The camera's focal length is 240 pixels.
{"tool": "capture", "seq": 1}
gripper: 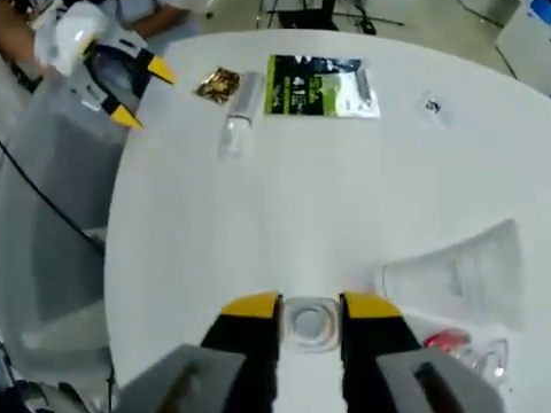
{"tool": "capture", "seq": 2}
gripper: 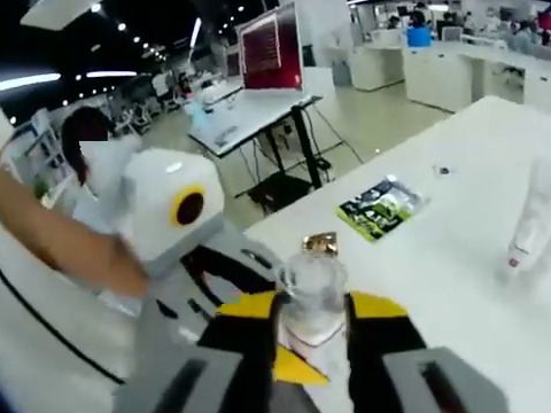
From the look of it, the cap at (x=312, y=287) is 105 millimeters from the camera.
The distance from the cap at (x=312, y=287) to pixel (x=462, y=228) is 369 millimeters.
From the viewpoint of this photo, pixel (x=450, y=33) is 2635 millimeters away.
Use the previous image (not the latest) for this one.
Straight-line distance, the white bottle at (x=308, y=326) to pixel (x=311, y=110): 266 millimeters.
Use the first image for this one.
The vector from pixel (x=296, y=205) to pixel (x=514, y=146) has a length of 426 millimeters.
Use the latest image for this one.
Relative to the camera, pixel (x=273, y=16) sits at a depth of 469 millimeters.
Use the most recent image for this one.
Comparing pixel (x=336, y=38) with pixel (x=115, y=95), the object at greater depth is pixel (x=115, y=95).
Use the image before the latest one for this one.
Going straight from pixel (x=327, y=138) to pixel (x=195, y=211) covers 182 millimeters.
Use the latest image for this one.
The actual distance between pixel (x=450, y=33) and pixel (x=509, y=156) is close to 4526 millimeters.
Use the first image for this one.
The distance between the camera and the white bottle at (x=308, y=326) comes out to 97 millimeters.
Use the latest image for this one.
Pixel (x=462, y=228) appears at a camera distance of 321 millimeters.
